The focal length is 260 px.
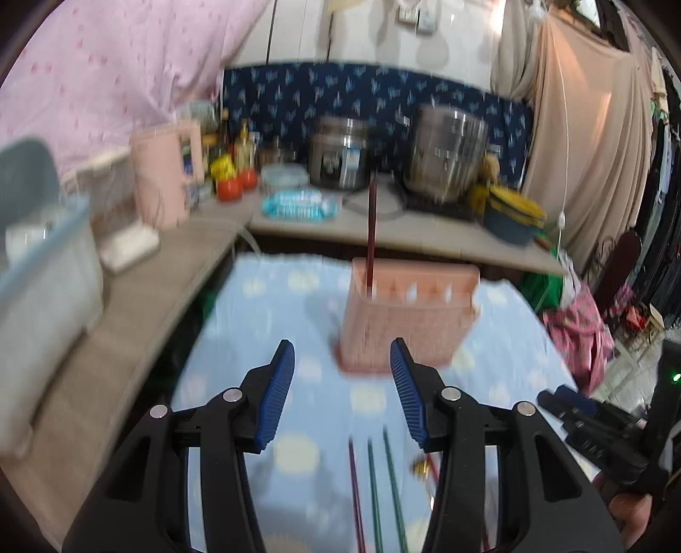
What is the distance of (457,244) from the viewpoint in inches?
27.32

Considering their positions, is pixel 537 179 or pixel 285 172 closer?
pixel 285 172

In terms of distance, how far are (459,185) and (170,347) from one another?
35.72 inches

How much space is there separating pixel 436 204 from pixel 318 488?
0.84m

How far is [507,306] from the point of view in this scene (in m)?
0.53

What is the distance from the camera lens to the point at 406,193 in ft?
2.81

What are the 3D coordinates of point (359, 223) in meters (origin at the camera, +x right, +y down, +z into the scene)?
(0.050, -0.142, 0.706)

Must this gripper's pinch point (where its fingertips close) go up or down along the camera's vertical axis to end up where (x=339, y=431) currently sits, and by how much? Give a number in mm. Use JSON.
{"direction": "down", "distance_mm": 154}

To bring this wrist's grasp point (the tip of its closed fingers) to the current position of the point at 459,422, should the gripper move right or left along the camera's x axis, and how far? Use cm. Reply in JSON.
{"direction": "right", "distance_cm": 3.4}

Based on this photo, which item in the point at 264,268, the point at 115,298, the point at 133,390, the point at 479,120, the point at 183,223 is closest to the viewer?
the point at 133,390

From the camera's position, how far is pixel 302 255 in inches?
29.22

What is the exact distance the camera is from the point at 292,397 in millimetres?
306

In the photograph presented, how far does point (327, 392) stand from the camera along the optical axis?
0.32 meters

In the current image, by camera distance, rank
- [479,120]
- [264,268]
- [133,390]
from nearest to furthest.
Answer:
[133,390]
[264,268]
[479,120]

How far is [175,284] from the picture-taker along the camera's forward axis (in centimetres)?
38.3

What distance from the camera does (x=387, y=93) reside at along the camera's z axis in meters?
0.90

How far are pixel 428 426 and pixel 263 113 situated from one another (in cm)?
127.0

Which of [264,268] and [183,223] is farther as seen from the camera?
[183,223]

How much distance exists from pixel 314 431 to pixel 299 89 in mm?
1186

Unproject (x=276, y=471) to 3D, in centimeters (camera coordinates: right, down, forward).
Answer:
(-7.2, 21.7, 22.4)

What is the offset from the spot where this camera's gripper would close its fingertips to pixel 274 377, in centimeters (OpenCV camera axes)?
(-2.4, 0.2, -4.2)

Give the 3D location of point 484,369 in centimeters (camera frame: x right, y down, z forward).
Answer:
(24.2, 15.7, 37.5)

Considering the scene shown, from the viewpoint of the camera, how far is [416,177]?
2.689ft

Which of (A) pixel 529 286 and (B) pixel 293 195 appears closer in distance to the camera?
(B) pixel 293 195

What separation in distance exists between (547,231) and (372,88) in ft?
3.69

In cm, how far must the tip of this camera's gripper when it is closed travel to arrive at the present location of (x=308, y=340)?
26.7

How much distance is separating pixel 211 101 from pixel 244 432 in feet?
4.31
